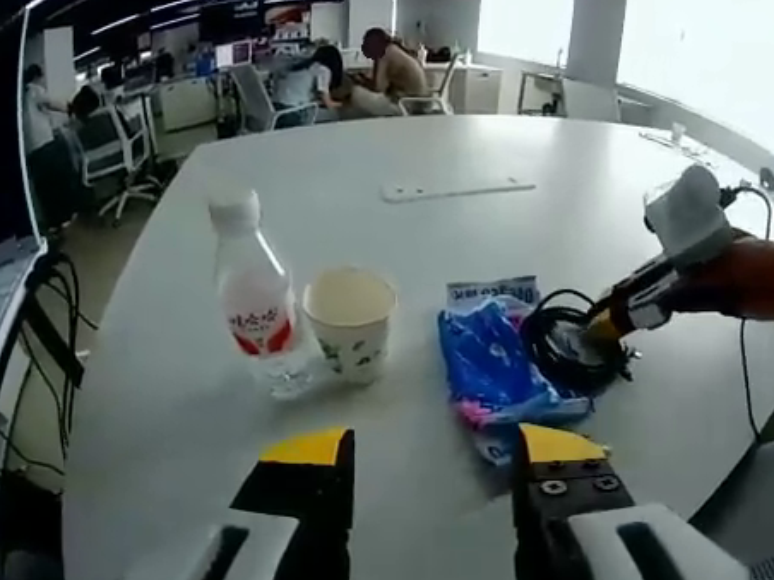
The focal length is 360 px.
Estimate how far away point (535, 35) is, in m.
3.225
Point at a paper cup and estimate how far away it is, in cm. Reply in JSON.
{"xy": [348, 305], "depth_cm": 28.4}
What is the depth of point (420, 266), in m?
0.439
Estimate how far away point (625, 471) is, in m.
0.229
